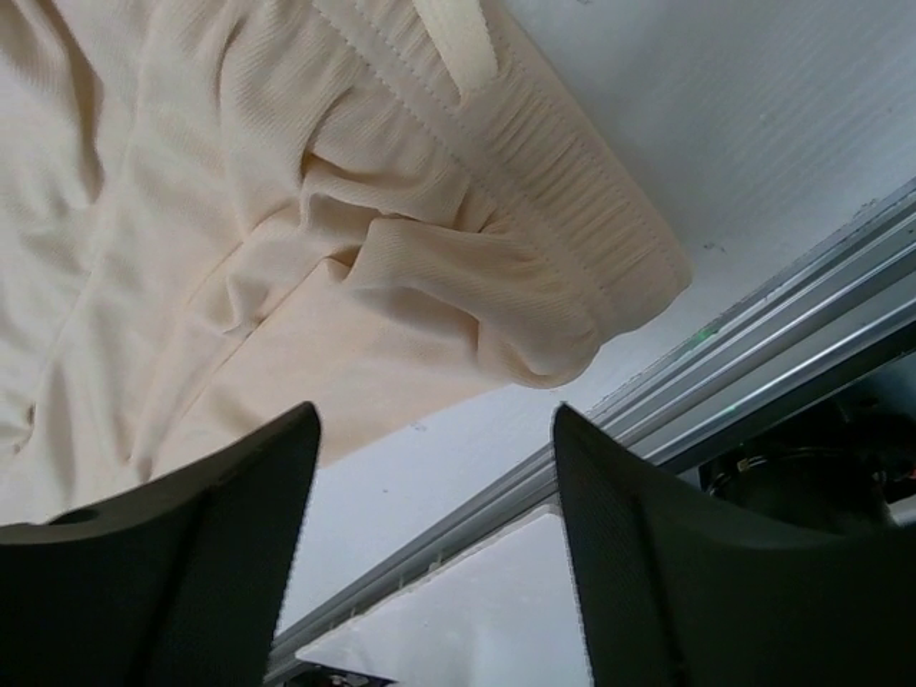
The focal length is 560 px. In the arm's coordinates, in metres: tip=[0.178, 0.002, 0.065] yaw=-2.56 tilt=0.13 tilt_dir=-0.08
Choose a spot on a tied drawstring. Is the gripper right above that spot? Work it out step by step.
Tied drawstring: at (455, 25)
Where the gripper would land: (452, 310)
Offset right in the image ≈ 0.000 m
Offset up in the image ≈ 0.080 m
Image right, in the arm's axes = (cos(yaw), sin(yaw)) = (cos(-2.56), sin(-2.56)) = (-0.836, -0.549)
Image up, in the arm's axes = (-sin(yaw), cos(yaw)) = (0.549, -0.836)
Move = offset right × image right + offset up × image up = 0.000 × (-0.836, -0.549) + 0.080 × (0.549, -0.836) = (0.044, -0.067) m
New position = tip + move = (0.178, 0.002) + (0.044, -0.067) = (0.222, -0.065) m
Length of the move = √(0.044² + (-0.067)²) = 0.080 m
Lined up (within 0.02 m)? 0.080 ≥ 0.02, so no
